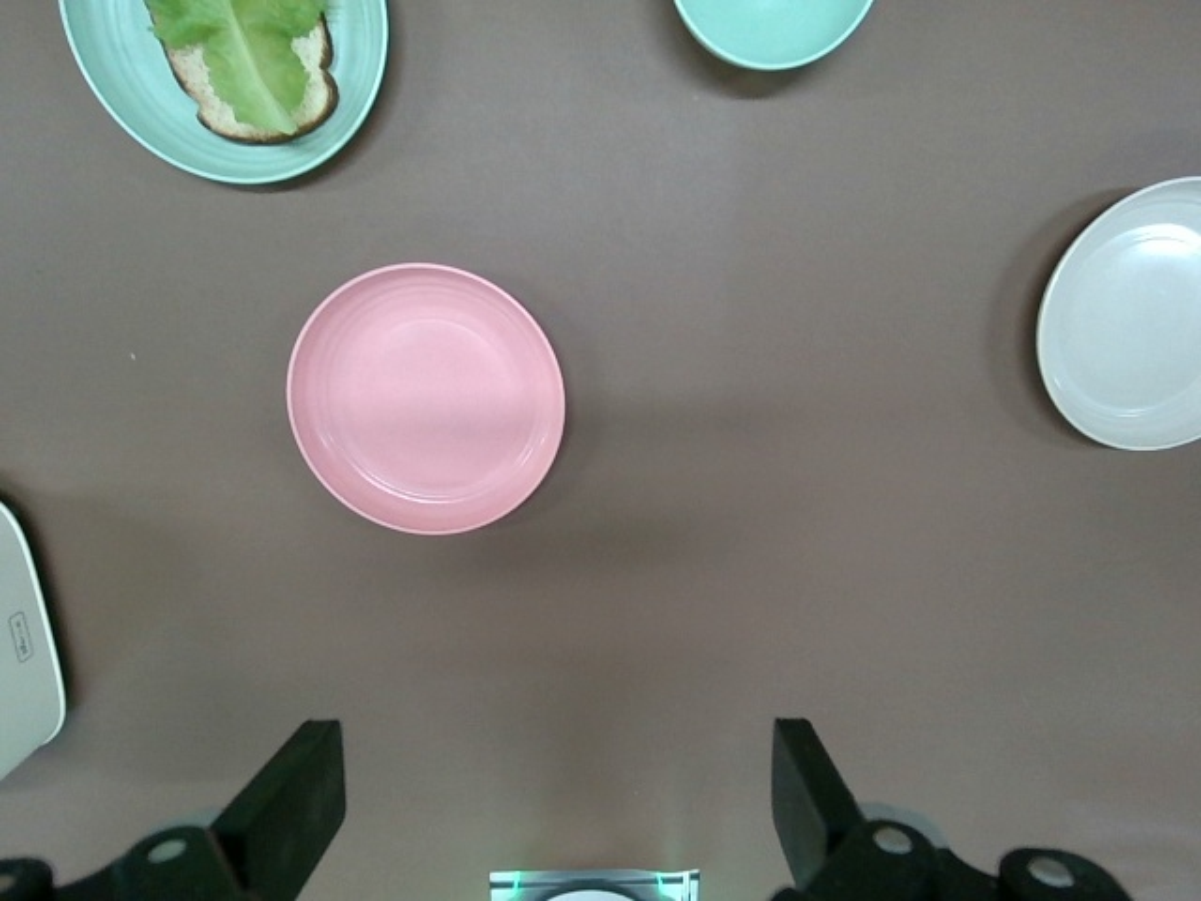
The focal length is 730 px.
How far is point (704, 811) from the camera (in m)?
0.66
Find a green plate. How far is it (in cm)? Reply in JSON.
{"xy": [119, 55], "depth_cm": 46.8}
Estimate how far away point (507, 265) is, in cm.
52.3
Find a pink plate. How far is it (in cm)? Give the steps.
Location: (426, 404)
Edge pixels: (326, 299), (526, 498)
Size in pixels = √((526 − 326)² + (498 − 299)²) = 282 px
True size ≈ 19.8 cm
Depth = focal length × true size ÷ size in pixels = 730 × 19.8 ÷ 282 = 51.3 cm
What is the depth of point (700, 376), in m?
0.55
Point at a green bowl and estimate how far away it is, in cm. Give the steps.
Location: (747, 32)
Edge pixels: (693, 34), (849, 34)
Size in pixels = 849 − 693 = 156 px
True size ≈ 9.8 cm
Depth = focal length × true size ÷ size in pixels = 730 × 9.8 ÷ 156 = 45.9 cm
